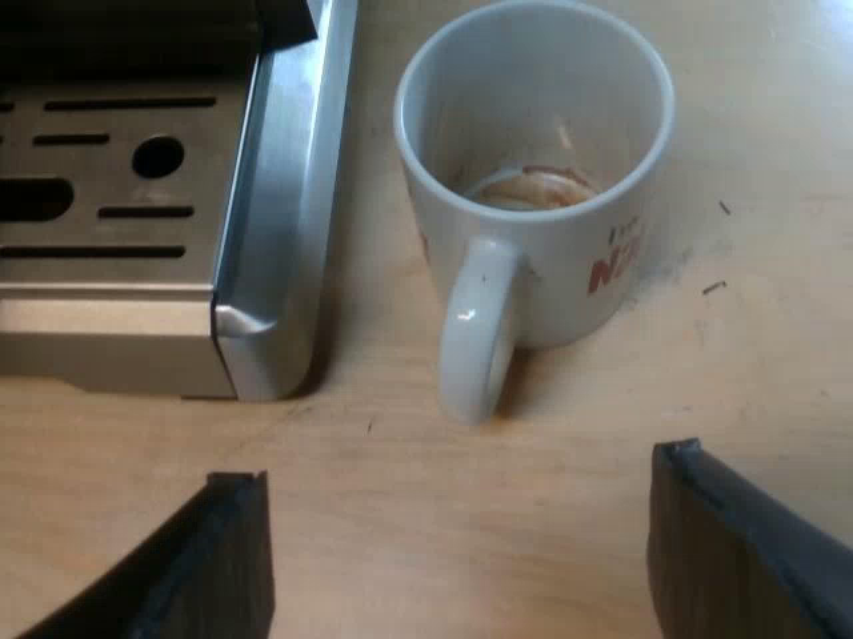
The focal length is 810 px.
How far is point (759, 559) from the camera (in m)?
0.083
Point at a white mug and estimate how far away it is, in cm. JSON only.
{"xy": [525, 83], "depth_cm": 28.4}
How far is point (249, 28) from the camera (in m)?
0.312
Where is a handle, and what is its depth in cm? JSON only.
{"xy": [477, 338], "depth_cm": 22.9}
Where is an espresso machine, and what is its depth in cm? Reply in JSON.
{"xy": [169, 127], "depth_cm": 29.6}
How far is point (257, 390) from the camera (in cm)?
28.7
